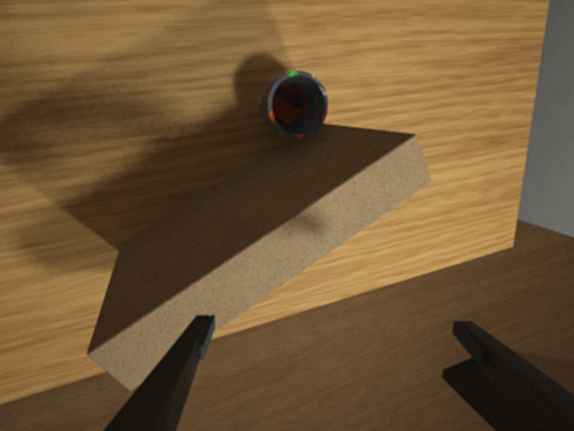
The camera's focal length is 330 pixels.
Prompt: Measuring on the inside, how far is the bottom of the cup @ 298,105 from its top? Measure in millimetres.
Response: 59

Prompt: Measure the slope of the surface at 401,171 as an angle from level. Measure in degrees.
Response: 0

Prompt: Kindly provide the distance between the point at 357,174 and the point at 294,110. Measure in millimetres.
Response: 169

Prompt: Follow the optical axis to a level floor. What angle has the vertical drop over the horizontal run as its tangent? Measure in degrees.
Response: 64

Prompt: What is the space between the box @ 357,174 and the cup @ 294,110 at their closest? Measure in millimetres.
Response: 7

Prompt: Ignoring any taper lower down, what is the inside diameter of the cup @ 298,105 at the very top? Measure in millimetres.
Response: 50

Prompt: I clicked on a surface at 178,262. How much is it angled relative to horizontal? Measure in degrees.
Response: 90

